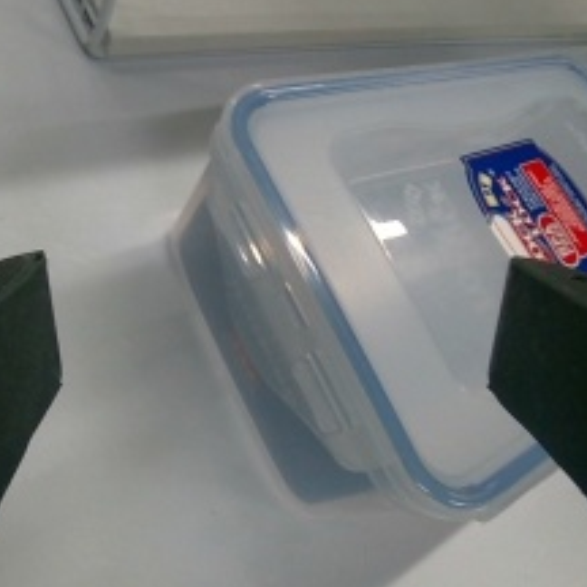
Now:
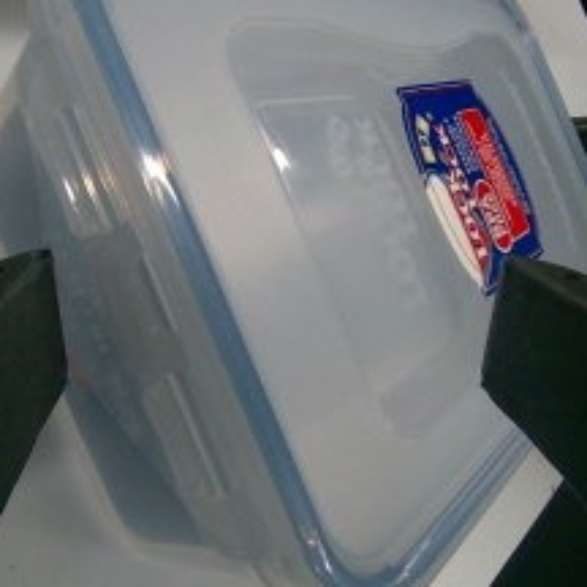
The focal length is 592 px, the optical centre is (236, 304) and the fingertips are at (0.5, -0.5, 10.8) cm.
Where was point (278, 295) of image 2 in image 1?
[377, 305]
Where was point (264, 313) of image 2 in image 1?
[367, 317]
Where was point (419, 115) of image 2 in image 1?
[482, 172]
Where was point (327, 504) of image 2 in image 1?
[422, 440]
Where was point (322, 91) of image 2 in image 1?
[398, 166]
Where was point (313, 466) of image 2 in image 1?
[410, 410]
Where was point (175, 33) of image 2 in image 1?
[300, 150]
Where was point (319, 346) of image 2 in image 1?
[409, 334]
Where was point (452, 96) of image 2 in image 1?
[514, 154]
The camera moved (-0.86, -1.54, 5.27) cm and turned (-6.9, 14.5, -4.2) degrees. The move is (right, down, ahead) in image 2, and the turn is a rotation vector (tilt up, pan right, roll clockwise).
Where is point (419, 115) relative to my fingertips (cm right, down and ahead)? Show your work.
In image 1: (482, 172)
Lens distortion: small
With the camera's turn undone = (482, 172) rotated by (6.9, -14.5, 4.2) degrees = (336, 119)
Shift in x = 336 - 419 = -83 px
Pixels from centre = 336 - 236 = 100 px
Depth = (focal length × move right - pixels from centre × move ahead) / shift = (592 × (-0.86) - 100 × 5.27) / (-83) = (-509.12 - 527) / (-83) = -1036.12 / (-83) = 12.5 cm
Right of the camera = (x - centre x) × depth / focal length = (419 - 236) × 12.5 / 592 = 3.9 cm
Down from the camera = (y - centre y) × depth / focal length = (115 - 304) × 12.5 / 592 = -4.0 cm
Offset = (right, down, depth) - fingertips = (3.9, -4.0, 12.5) - (0.5, -0.5, 10.8) = (3.4, -3.5, 1.7) cm
Between the fingers? no
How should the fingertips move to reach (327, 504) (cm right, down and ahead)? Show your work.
In image 1: (422, 440)
Lens distortion: small
With the camera's turn undone = (422, 440) rotated by (6.9, -14.5, 4.2) degrees = (257, 369)
Shift in y = 369 - 504 = -135 px
Pixels from centre = 369 - 304 = 65 px
Depth = (focal length × move down - pixels from centre × move ahead) / shift = (592 × (-1.54) - 65 × 5.27) / (-135) = (-911.68 - 342.55) / (-135) = -1254.23 / (-135) = 9.3 cm
Right of the camera = (x - centre x) × depth / focal length = (327 - 236) × 9.3 / 592 = 1.4 cm
Down from the camera = (y - centre y) × depth / focal length = (504 - 304) × 9.3 / 592 = 3.1 cm
Offset = (right, down, depth) - fingertips = (1.4, 3.1, 9.3) - (0.5, -0.5, 10.8) = (0.9, 3.6, -1.5) cm
Between the fingers? no
